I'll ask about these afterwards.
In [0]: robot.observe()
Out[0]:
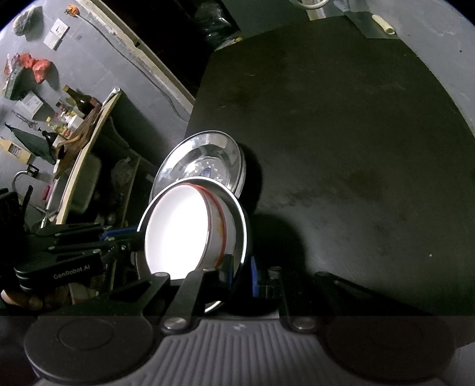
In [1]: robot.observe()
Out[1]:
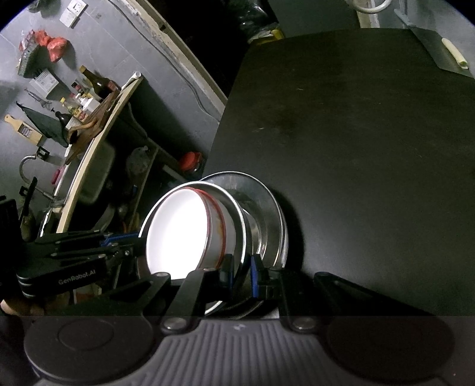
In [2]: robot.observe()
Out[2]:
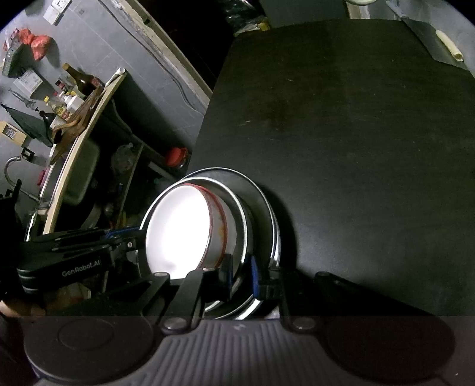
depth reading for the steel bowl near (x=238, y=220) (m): 0.165
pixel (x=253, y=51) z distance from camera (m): 0.372
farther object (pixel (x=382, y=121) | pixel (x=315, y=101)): pixel (x=315, y=101)
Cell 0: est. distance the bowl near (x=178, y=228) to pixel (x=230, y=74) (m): 0.415
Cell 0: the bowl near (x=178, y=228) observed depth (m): 0.162
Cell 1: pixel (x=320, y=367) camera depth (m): 0.036
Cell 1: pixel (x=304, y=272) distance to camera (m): 0.213
